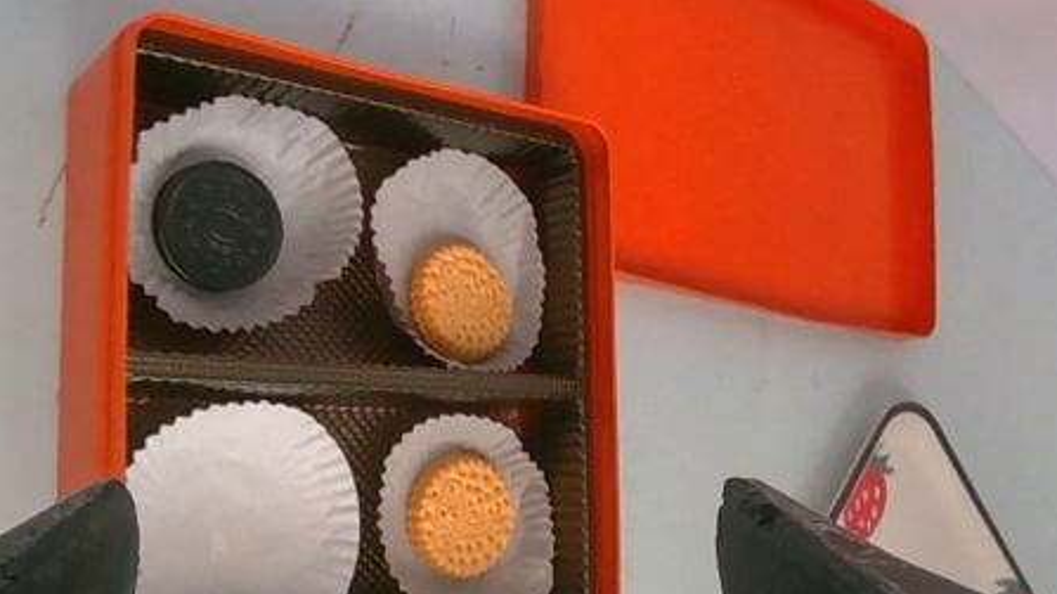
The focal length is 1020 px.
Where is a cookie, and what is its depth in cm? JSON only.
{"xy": [462, 495], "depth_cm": 40.7}
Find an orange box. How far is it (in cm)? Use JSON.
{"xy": [140, 363], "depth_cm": 31.1}
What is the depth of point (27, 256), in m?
0.333
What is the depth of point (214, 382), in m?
0.331
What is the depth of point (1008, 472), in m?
0.692
